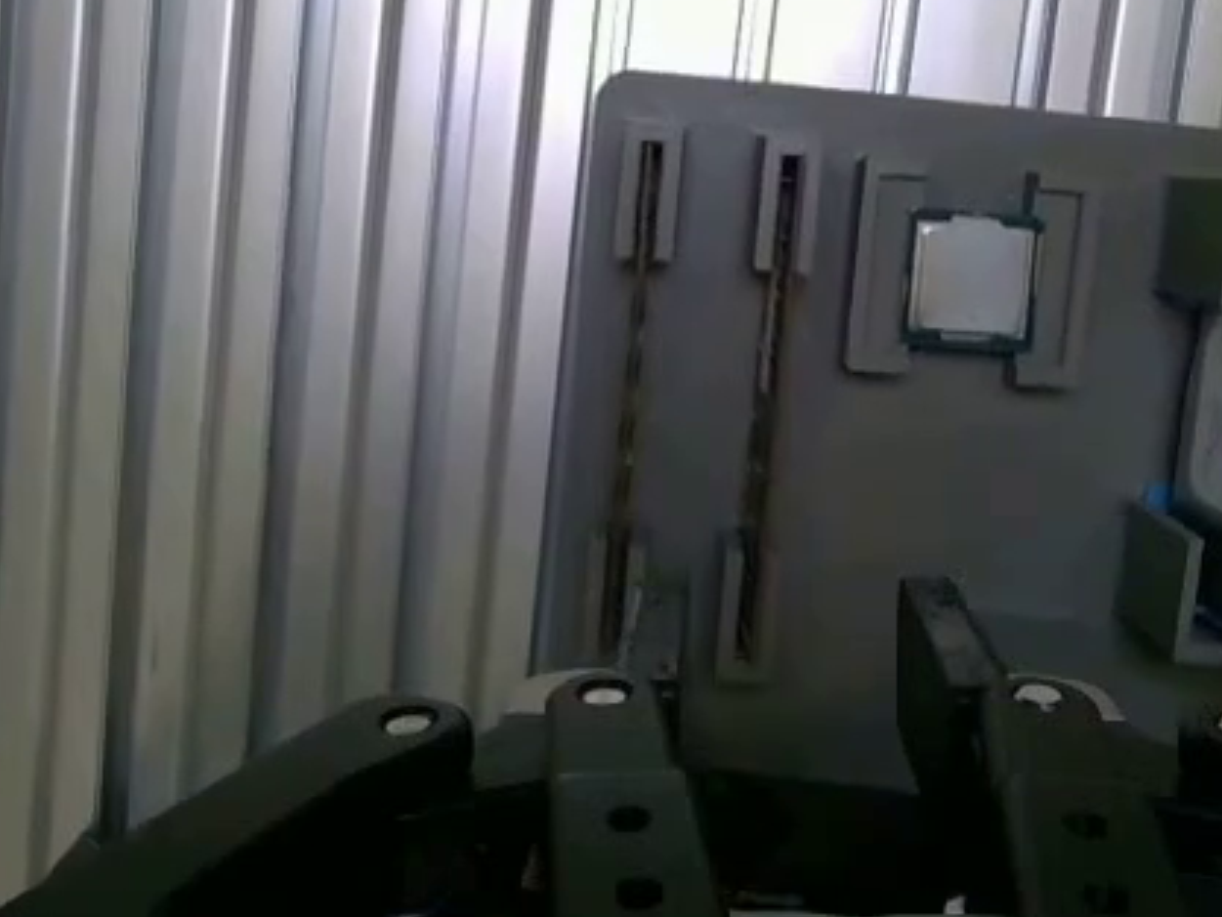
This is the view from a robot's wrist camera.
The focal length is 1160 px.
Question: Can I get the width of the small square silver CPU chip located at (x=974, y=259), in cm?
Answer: 3.2

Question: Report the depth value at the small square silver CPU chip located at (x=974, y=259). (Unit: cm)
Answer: 30.7

